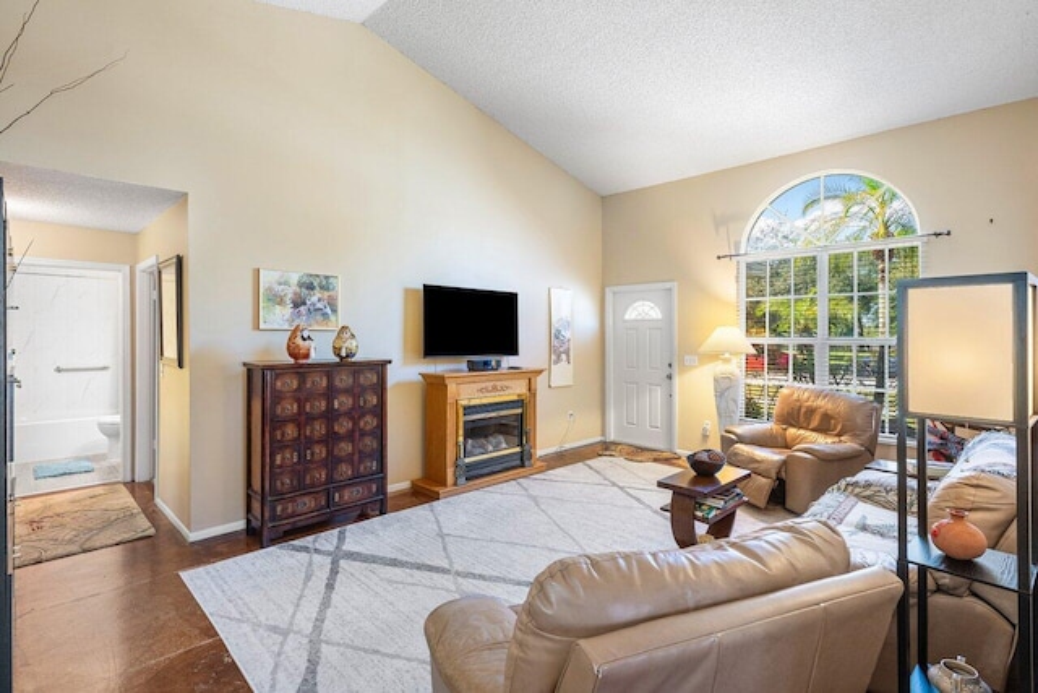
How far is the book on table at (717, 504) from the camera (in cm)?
323.0
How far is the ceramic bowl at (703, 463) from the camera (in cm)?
329.9
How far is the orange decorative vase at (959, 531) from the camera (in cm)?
149.5
